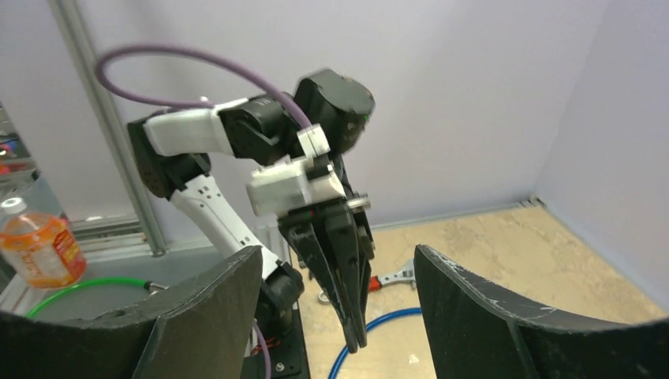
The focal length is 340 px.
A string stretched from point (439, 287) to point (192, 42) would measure 65.8 centimeters.
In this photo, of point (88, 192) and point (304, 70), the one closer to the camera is point (304, 70).
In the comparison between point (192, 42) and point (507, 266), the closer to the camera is point (192, 42).
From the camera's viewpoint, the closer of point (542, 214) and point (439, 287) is point (439, 287).
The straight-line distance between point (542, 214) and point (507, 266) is 25.3 centimeters.
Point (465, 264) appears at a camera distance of 77.8 centimeters.
